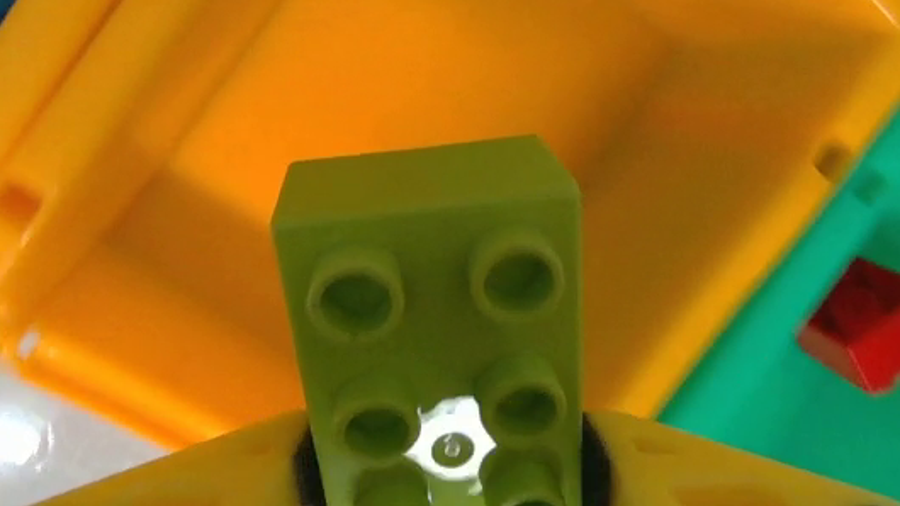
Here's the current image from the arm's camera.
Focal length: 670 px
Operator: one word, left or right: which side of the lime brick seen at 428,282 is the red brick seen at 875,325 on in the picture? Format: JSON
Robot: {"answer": "right"}
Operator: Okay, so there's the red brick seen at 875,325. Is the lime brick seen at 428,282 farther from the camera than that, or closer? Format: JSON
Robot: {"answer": "closer"}
